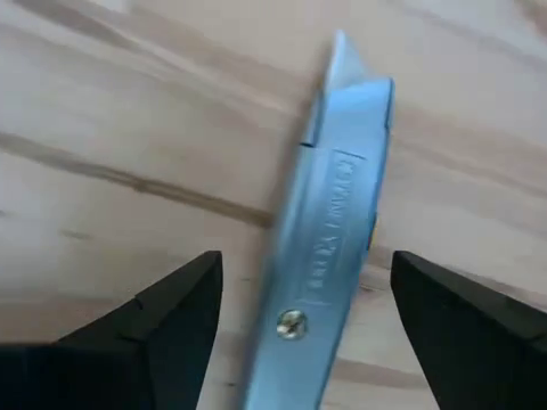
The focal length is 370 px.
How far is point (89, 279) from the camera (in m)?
0.104
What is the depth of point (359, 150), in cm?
10.3
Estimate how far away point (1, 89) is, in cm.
9.4
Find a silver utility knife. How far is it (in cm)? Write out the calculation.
Position in the image: (324, 232)
Opposite edges: (280, 217), (369, 243)
Size in pixels = sqrt((369 - 280)^2 + (243 - 217)^2) = 93 px
Actual size: about 2.7 cm
Distance = focal length * actual size / size in pixels = 370 * 2.7 / 93 = 10.7 cm
